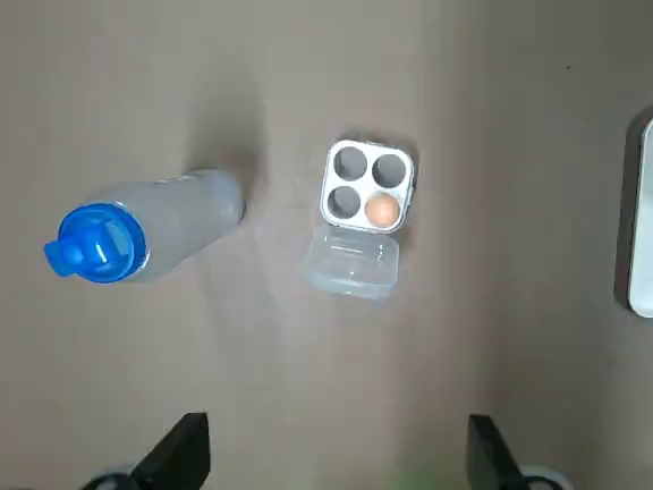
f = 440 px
<question>Say whether the bottle near x=137, y=229 is less than 0.11 metres from the pincer tips. Reply YES or NO.</question>
<answer>NO.</answer>
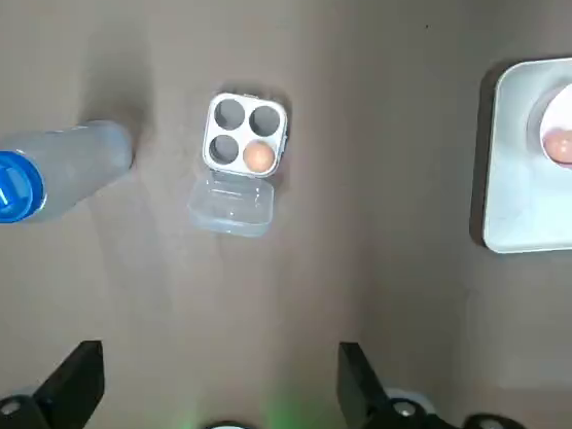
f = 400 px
<question>Say whether the egg holder near x=233, y=200 is less than 0.2 metres from the pincer tips. Reply YES or NO.</question>
<answer>NO.</answer>
